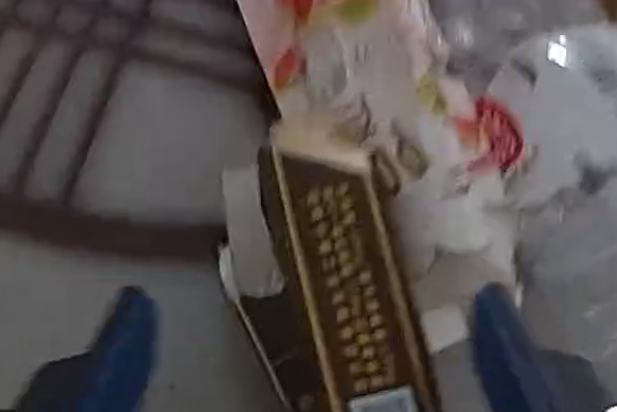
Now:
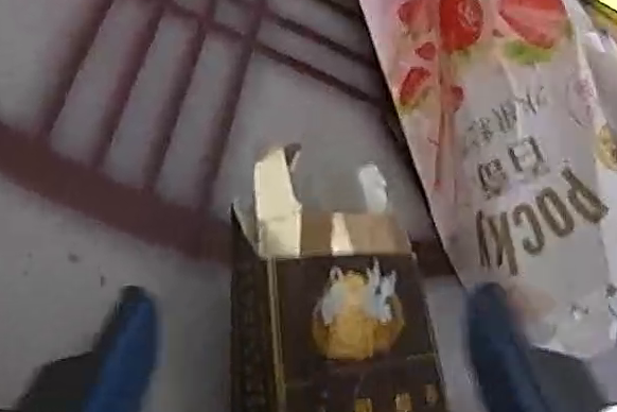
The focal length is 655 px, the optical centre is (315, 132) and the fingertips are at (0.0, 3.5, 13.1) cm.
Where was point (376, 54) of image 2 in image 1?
[252, 42]
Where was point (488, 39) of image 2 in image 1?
[319, 5]
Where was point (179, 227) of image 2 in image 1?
[43, 221]
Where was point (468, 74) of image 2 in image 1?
[309, 44]
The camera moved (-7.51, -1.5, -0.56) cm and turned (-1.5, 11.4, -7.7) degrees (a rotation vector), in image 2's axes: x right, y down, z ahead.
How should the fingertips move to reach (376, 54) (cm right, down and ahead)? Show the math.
Same point in image 1: (252, 42)
Lens distortion: small
Without the rotation = (252, 42) rotated by (1.5, -11.4, 7.7) degrees = (131, 4)
Shift in x = 131 - 376 = -245 px
Pixels from centre = 131 - 315 = -184 px
Depth = (focal length * move right - pixels from centre * move ahead) / shift = (655 * (-7.51) - (-184) * (-0.56)) / (-245) = (-4919.05 - 103.04) / (-245) = -5022.09 / (-245) = 20.5 cm
Right of the camera = (x - centre x) * depth / focal length = (376 - 315) * 20.5 / 655 = 1.9 cm
Down from the camera = (y - centre y) * depth / focal length = (54 - 132) * 20.5 / 655 = -2.4 cm
Offset = (right, down, depth) - fingertips = (1.9, -2.4, 20.5) - (0.0, 3.5, 13.1) = (1.9, -5.9, 7.4) cm
Would closing now pinch that exact spot? no
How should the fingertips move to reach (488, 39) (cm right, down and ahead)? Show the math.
Same point in image 1: (319, 5)
Lens distortion: small
Without the rotation = (319, 5) rotated by (1.5, -11.4, 7.7) degrees = (206, -22)
Shift in x = 206 - 488 = -282 px
Pixels from centre = 206 - 315 = -109 px
Depth = (focal length * move right - pixels from centre * move ahead) / shift = (655 * (-7.51) - (-109) * (-0.56)) / (-282) = (-4919.05 - 61.04) / (-282) = -4980.09 / (-282) = 17.7 cm
Right of the camera: about 4.8 cm
Down from the camera: about -2.6 cm
Offset = (right, down, depth) - fingertips = (4.8, -2.6, 17.7) - (0.0, 3.5, 13.1) = (4.8, -6.1, 4.6) cm
Would closing now pinch that exact spot? no
